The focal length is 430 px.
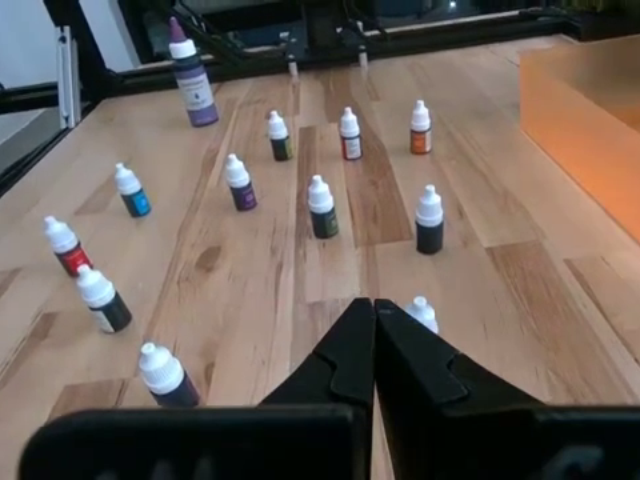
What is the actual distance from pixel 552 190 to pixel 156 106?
549 mm

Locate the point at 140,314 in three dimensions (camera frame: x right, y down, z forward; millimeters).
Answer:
(-120, 49, 291)

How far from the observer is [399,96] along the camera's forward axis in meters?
0.54

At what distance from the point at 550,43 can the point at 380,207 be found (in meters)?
0.47

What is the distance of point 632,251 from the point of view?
0.885 ft

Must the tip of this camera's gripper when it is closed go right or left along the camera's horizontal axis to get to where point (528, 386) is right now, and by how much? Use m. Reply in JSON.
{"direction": "right", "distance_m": 0.090}

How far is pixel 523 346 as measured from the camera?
22.9cm

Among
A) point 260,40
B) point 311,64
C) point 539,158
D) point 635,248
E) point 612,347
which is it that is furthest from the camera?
point 260,40

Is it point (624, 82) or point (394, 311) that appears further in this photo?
point (624, 82)

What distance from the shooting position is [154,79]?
2.251ft

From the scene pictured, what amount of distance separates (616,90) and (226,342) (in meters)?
0.43

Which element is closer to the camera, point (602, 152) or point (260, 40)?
point (602, 152)

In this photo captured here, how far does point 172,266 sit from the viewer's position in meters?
0.33

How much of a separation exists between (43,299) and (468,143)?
383 millimetres

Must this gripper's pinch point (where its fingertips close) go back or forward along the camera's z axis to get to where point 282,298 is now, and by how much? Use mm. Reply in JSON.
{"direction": "forward", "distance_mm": 175}

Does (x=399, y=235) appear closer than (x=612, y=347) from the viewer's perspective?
No

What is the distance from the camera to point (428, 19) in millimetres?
718

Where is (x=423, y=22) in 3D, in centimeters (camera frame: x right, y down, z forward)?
(17.1, -36.1, 71.3)

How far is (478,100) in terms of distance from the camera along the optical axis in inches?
19.46

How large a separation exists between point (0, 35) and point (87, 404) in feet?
9.31

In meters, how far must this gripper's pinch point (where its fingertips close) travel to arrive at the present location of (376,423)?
0.12

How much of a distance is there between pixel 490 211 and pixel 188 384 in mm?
241

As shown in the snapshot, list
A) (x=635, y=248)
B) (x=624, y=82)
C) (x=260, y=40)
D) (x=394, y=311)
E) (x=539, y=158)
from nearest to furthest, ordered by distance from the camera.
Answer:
(x=394, y=311) → (x=635, y=248) → (x=539, y=158) → (x=624, y=82) → (x=260, y=40)

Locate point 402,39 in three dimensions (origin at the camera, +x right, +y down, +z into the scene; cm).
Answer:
(12.7, -31.0, 66.7)

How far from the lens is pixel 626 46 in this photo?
0.39 metres

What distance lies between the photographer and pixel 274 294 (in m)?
0.29

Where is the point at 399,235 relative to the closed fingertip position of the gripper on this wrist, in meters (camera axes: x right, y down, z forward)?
(0.046, -0.022, 0.210)
